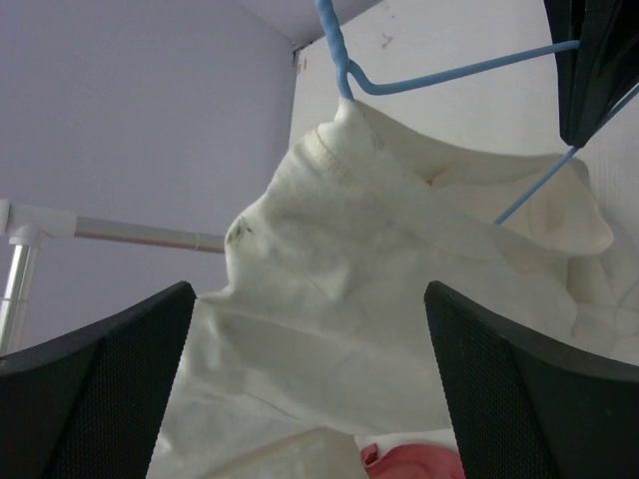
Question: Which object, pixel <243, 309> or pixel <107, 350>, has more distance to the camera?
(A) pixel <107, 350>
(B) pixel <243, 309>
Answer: B

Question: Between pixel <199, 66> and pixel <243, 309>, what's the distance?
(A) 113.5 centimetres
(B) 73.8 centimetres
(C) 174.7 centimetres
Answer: B

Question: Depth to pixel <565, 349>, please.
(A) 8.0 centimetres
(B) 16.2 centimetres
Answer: A

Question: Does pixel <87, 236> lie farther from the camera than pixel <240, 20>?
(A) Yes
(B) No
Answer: B

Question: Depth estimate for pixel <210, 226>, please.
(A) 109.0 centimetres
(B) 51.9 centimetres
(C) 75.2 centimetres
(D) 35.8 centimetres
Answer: C

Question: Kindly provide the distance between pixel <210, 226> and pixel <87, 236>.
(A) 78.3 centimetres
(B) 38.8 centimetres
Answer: B

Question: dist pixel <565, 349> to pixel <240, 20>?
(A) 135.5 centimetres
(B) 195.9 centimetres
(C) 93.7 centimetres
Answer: C

